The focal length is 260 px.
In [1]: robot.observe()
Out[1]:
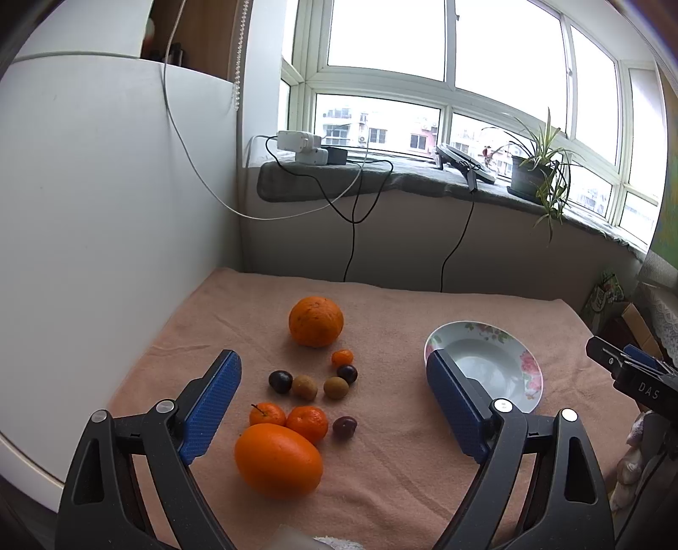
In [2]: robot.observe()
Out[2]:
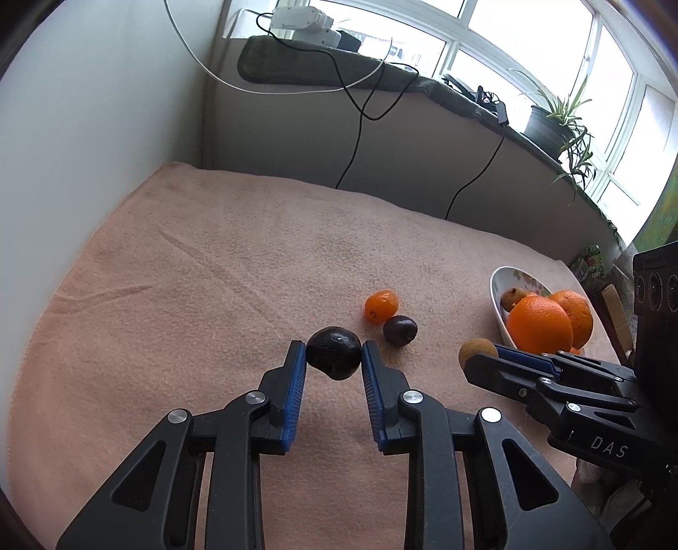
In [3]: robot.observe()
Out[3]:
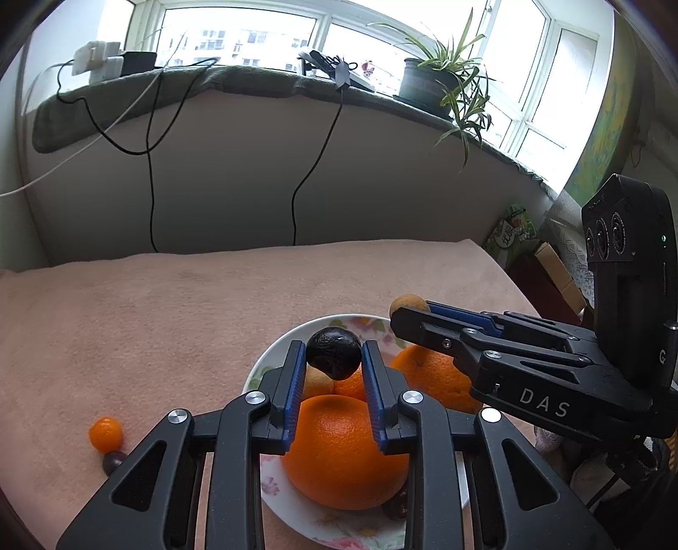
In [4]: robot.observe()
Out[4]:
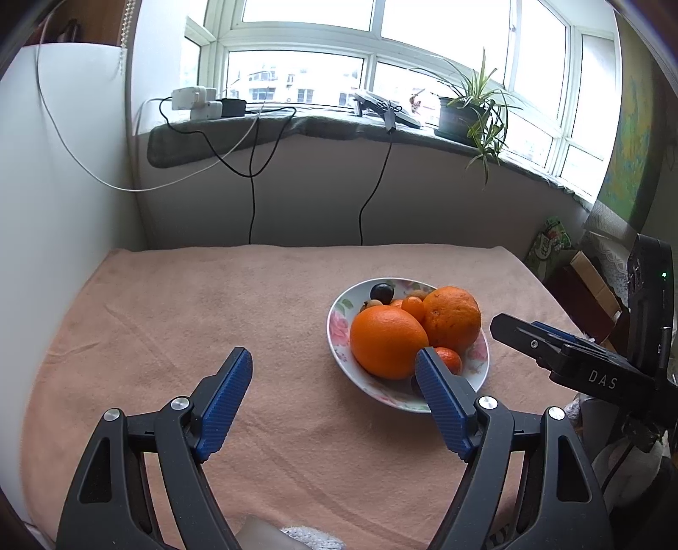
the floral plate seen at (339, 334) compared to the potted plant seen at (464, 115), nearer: floral plate
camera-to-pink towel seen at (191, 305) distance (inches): 11.3
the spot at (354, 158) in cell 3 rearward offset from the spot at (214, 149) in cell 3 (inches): 3.9
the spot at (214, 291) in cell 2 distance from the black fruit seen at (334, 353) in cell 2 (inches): 4.2
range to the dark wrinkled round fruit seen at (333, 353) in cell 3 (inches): 4.6
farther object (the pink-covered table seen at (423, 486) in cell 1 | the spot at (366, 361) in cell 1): spot at (366, 361) in cell 1
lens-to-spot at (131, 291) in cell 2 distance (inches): 5.9
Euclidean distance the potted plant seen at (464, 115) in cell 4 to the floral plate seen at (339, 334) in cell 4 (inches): 23.4
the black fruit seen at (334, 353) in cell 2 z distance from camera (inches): 4.6
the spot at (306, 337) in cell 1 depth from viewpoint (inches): 12.8
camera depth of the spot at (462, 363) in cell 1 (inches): 12.5
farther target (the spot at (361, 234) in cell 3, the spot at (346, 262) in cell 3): spot at (361, 234) in cell 3
